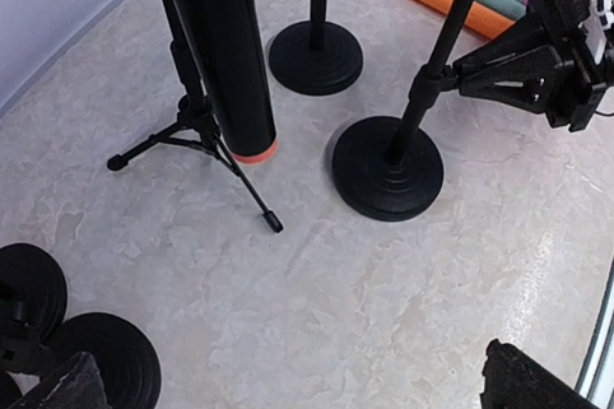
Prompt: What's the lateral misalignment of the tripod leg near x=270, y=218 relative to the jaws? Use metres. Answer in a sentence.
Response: I need to move sideways to line up with the tripod leg near x=270, y=218, and the move is 0.016 m left.

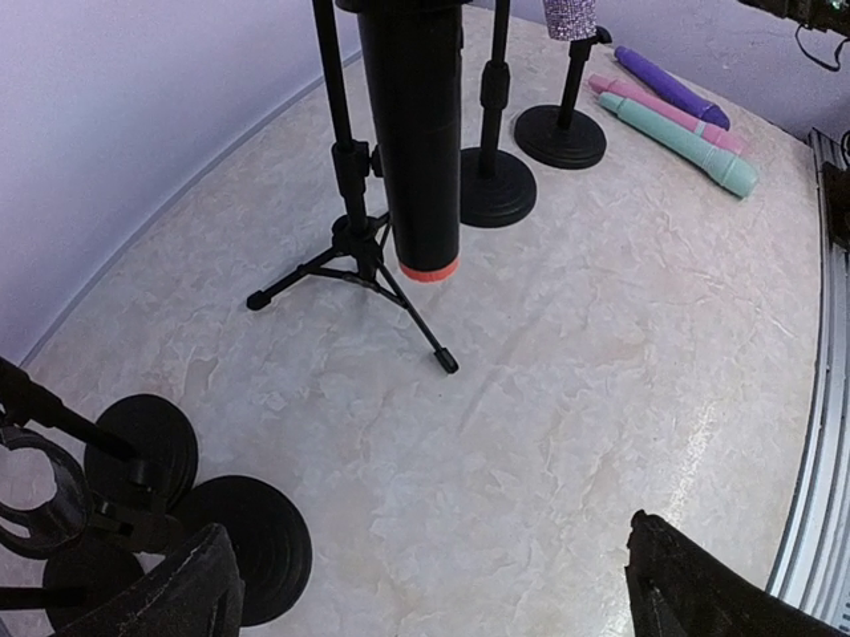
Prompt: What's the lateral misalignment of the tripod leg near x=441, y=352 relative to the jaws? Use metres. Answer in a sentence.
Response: I need to move sideways to line up with the tripod leg near x=441, y=352, and the move is 0.012 m right.

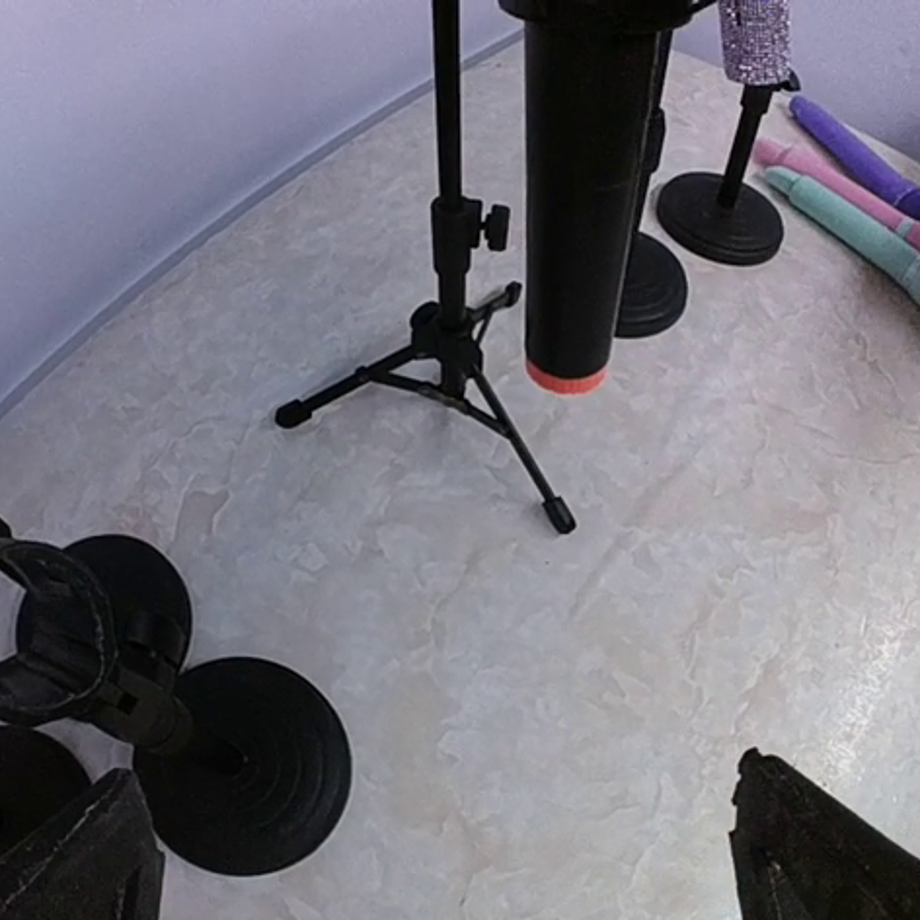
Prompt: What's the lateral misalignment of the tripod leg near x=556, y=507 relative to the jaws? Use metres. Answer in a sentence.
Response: I need to move sideways to line up with the tripod leg near x=556, y=507, and the move is 0.067 m right.

